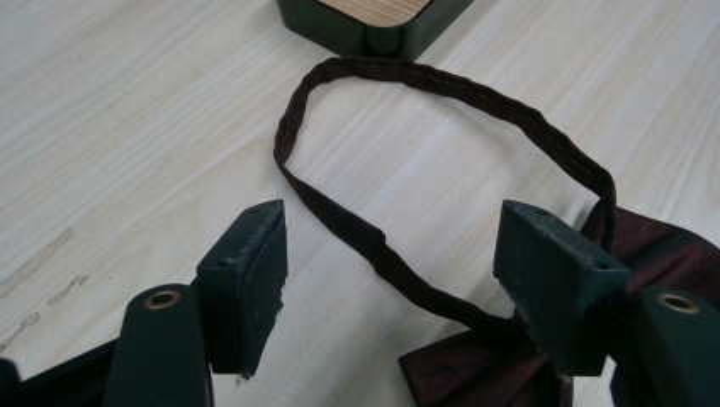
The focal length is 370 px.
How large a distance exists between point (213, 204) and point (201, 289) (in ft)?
0.384

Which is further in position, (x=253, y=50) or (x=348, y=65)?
(x=253, y=50)

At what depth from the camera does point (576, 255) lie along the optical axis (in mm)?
72

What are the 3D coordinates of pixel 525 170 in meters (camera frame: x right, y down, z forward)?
(0.078, -0.016, 0.173)

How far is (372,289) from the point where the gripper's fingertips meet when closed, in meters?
0.049

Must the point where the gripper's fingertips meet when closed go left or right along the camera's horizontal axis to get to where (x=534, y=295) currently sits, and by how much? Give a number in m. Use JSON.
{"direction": "right", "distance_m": 0.031}

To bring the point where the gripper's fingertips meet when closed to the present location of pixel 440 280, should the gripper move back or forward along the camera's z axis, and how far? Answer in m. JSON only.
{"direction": "forward", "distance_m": 0.039}

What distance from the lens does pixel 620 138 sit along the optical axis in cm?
17.8

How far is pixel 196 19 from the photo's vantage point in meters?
0.239

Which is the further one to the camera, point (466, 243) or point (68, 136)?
point (68, 136)

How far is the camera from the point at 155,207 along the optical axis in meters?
0.178

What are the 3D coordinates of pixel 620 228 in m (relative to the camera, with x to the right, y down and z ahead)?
(0.104, 0.010, 0.146)

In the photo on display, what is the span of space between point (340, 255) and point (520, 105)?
115 millimetres

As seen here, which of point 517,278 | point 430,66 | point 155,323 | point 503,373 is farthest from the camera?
point 430,66

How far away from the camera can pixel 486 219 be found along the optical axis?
164 mm

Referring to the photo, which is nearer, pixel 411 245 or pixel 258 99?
pixel 411 245

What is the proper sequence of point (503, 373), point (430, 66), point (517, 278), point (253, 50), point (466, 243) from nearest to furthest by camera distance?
1. point (517, 278)
2. point (503, 373)
3. point (466, 243)
4. point (430, 66)
5. point (253, 50)

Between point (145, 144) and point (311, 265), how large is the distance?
11.6cm

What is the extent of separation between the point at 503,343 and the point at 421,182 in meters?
0.077

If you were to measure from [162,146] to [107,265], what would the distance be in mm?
66

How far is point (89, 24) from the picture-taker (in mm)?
245

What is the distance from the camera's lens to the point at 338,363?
5.56 inches

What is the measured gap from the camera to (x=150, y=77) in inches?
8.59

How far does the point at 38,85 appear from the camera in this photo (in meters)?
0.222

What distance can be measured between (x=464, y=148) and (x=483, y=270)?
2.42 inches

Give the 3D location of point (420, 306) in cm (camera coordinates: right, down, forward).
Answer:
(2.4, 4.1, 14.8)

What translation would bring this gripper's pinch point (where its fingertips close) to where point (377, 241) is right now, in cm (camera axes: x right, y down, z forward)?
(-0.2, 0.8, 4.2)
